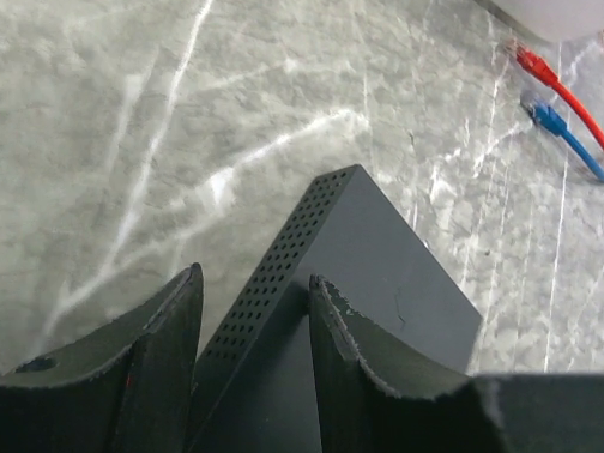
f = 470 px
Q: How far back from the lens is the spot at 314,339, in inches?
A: The depth is 5.2in.
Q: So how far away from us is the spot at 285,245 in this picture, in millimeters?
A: Around 172mm.
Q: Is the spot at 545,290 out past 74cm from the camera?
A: No.
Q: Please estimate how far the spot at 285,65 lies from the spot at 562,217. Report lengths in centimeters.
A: Looks like 26.4cm.
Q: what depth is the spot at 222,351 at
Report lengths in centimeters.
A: Depth: 14.6cm.
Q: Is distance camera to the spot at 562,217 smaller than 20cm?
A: No.
